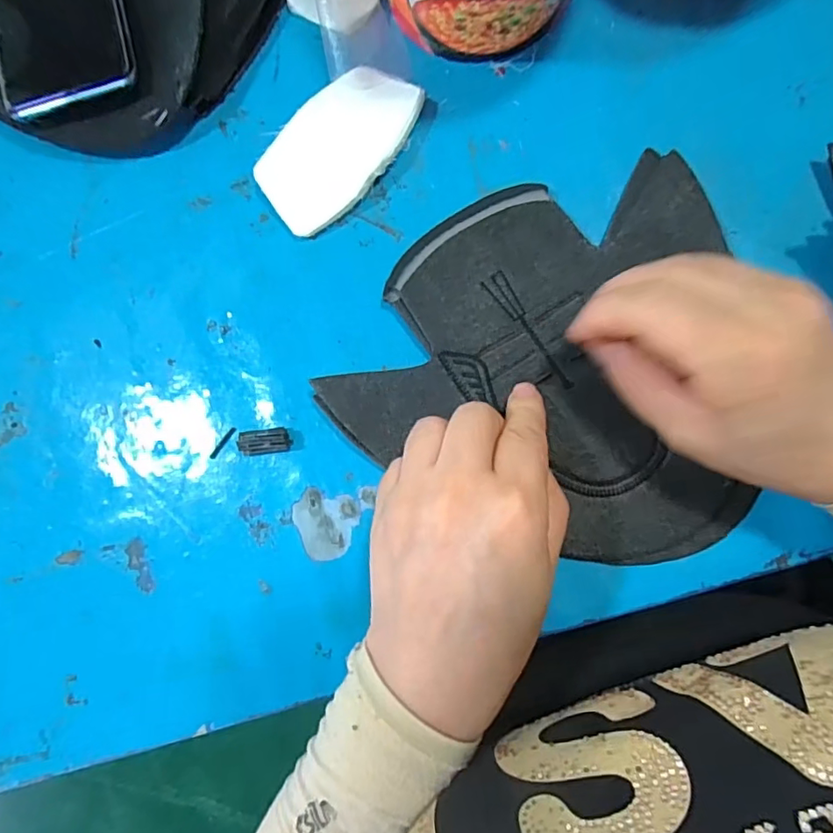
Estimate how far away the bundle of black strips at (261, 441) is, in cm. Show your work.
Endpoints: (236, 445), (292, 438)
Real span ≈ 2.9 cm
Apparent span = √((292 - 236)² + (445 - 438)²) = 56 px
Focal length ≈ 530 px
Depth = focal length · real span / apparent span = 530 · 2.9 / 56 = 27.4 cm
